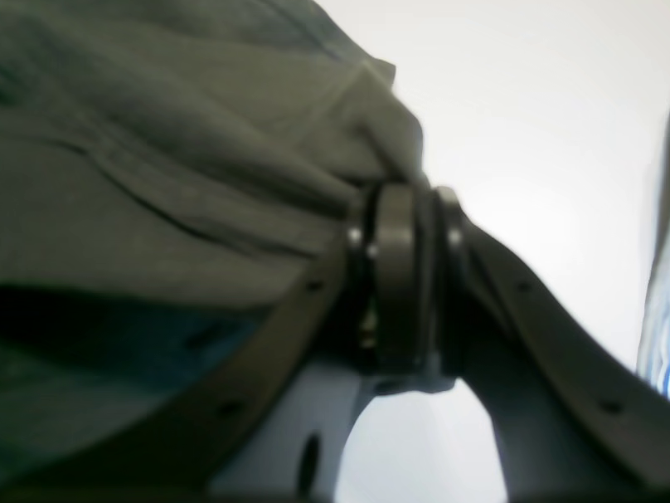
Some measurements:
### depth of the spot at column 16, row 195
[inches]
6.1 inches

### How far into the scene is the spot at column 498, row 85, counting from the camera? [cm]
29.6 centimeters

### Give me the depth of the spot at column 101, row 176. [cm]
16.2 centimeters

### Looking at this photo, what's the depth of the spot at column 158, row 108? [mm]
163 millimeters

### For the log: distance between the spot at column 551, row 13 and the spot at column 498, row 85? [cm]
9.9 centimeters

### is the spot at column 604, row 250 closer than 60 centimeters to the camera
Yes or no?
yes

